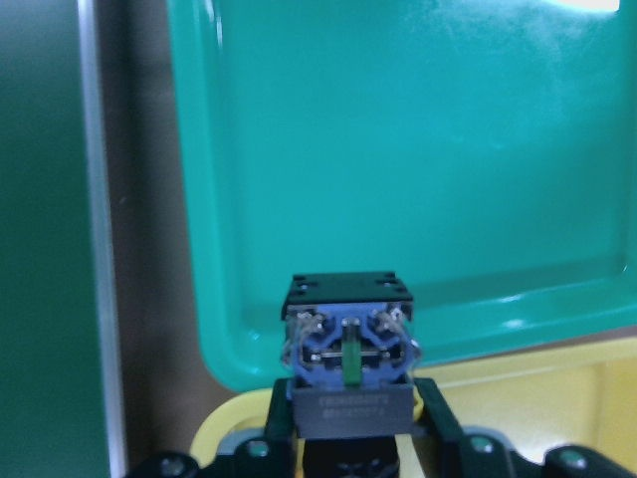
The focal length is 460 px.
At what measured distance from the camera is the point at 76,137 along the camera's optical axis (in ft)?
0.562

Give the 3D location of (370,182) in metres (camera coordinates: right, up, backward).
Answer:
(0.028, 0.032, -0.276)

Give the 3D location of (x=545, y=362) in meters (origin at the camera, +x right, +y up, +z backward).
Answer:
(0.138, -0.079, -0.287)

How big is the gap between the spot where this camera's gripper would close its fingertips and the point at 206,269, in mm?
110

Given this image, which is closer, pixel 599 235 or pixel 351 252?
pixel 351 252

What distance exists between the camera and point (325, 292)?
13.6cm

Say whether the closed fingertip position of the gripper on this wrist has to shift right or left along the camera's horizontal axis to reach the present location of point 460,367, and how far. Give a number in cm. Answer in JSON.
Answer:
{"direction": "right", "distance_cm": 7.1}

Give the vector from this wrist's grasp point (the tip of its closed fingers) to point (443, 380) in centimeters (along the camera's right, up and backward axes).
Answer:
(6.0, -2.6, -11.5)

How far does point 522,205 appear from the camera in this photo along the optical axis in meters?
0.304

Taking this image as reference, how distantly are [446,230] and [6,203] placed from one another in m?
0.231

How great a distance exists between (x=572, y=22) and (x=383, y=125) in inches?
5.68

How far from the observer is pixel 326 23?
0.255 metres

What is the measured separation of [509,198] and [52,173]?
25.7 centimetres

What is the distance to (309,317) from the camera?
129 mm

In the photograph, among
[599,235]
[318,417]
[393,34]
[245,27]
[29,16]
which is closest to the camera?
[318,417]

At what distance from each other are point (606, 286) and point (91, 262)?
325 millimetres

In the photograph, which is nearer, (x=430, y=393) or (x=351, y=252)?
(x=430, y=393)

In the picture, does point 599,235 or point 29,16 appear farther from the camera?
point 599,235

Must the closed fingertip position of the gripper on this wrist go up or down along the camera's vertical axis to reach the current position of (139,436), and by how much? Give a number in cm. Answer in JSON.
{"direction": "down", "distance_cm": 5.6}

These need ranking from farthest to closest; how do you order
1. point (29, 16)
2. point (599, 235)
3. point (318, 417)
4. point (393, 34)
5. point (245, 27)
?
point (599, 235), point (393, 34), point (245, 27), point (29, 16), point (318, 417)

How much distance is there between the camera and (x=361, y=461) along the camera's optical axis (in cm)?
12.6

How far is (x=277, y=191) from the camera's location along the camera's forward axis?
0.262 meters

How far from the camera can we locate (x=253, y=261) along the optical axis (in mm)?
264

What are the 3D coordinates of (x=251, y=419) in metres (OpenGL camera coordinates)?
(-0.041, -0.103, -0.256)

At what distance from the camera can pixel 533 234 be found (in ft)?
1.014

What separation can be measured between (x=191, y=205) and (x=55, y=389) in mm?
97

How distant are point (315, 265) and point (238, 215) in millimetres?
54
